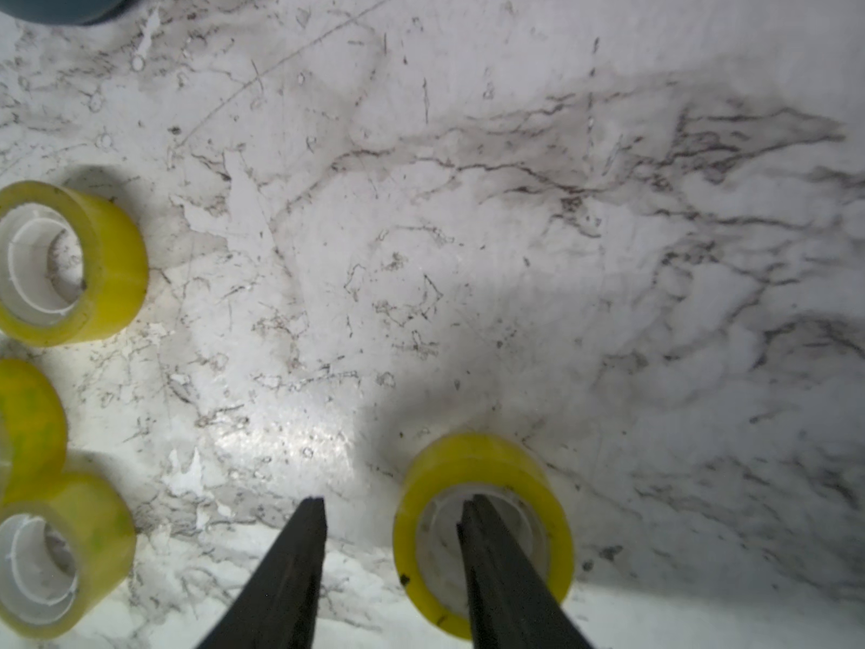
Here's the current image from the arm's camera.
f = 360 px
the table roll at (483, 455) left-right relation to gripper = Right.
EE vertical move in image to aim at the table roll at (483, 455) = Up.
